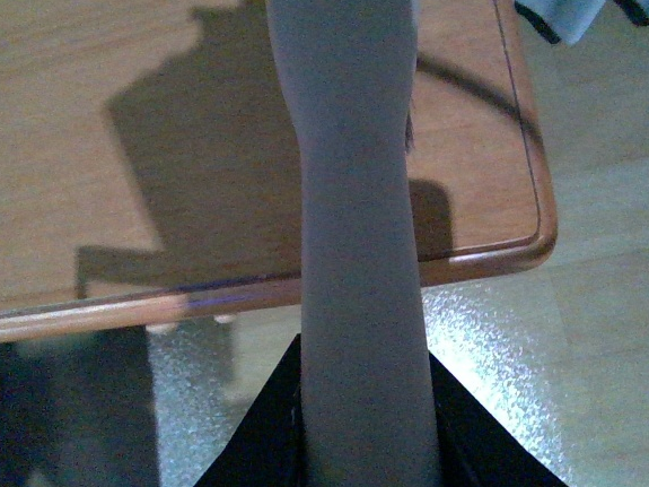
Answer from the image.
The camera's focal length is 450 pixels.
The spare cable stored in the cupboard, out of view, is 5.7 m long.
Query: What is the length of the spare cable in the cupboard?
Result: 5.7 m
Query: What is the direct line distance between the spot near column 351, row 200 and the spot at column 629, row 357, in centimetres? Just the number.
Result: 67.1
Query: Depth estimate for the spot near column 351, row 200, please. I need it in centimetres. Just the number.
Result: 8.6
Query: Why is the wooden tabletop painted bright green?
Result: It isn't green; the tabletop is a brown wood colour.
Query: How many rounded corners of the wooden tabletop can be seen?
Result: Just one
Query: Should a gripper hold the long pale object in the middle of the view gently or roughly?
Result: Gently
